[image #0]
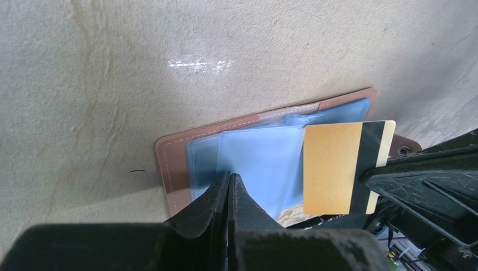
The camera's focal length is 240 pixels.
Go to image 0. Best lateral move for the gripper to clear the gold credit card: left.
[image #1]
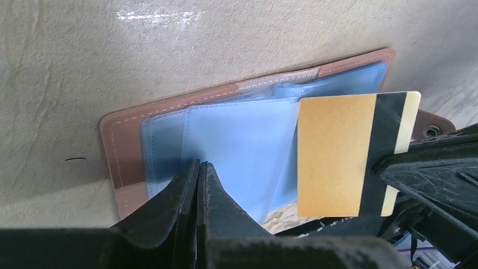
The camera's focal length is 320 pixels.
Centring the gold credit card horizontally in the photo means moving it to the left.
